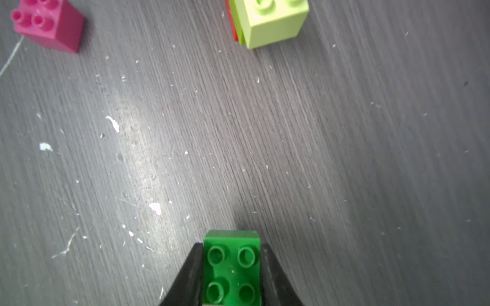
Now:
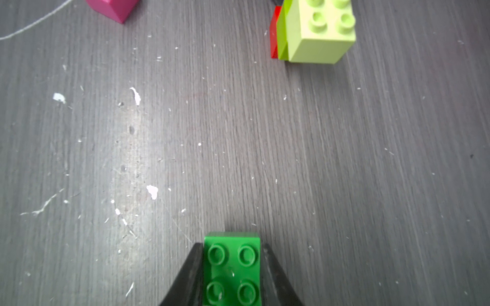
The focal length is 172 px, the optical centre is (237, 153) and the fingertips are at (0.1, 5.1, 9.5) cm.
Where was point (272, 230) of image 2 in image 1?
[272, 213]
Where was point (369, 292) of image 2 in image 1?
[374, 243]
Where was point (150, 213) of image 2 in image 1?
[159, 227]
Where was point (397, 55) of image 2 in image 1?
out of view
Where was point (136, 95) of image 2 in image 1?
[113, 122]
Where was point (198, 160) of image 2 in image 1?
[189, 168]
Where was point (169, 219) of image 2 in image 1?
[177, 228]
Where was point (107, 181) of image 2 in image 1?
[113, 210]
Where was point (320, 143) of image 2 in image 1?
[303, 117]
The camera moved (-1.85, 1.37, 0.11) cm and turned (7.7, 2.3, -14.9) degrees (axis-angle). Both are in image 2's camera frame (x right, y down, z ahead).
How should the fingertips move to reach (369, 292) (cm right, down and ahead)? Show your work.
In image 1: (374, 243)
Lens distortion: small
Without the rotation = (374, 243) rotated by (-7.7, -2.3, 14.9) degrees = (344, 306)
Parallax in x = 344 − 369 = -25 px
Pixels from centre = 344 − 237 = 107 px
Depth = (focal length × move right − pixels from centre × move ahead) ÷ parallax = (172 × (-1.85) − 107 × 0.11) ÷ (-25) = (-318.2 − 11.77) ÷ (-25) = -329.97 ÷ (-25) = 13.2 cm
Right of the camera ≈ 10.2 cm
Down from the camera ≈ 10.0 cm
From the fingertips = (right, down, depth) − fingertips = (10.2, 10.0, 13.2) − (0.1, 5.1, 9.5) = (10.1, 4.9, 3.7) cm
If I closed now, would that point be between the fingertips? no
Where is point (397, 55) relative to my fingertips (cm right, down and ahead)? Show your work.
In image 1: out of view, so can't triangulate
Depth by eye ≈ 16.6 cm
Right of the camera ≈ 15.5 cm
Down from the camera ≈ -8.9 cm
From the fingertips = (right, down, depth) − fingertips = (15.5, -8.9, 16.6) − (0.1, 5.1, 9.5) = (15.4, -14.0, 7.1) cm
If I closed now, would that point be between the fingertips? no
